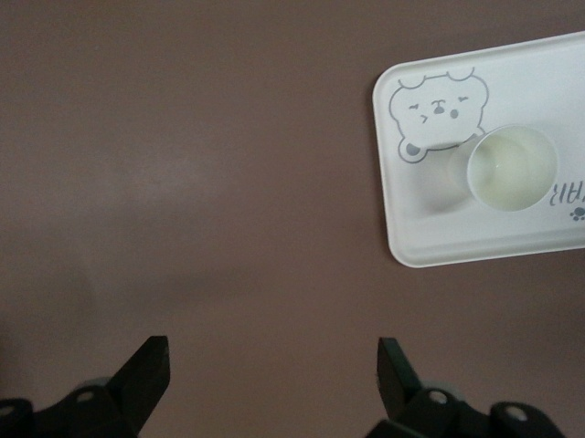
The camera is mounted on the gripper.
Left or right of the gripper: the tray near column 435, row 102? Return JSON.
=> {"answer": "right"}
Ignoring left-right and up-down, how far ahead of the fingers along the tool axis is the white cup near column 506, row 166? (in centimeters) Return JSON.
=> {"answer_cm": 22.6}
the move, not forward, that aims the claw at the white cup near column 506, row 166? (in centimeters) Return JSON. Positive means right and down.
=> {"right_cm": 23.8, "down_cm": -10.4}
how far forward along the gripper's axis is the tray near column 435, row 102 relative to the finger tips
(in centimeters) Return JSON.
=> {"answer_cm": 22.7}
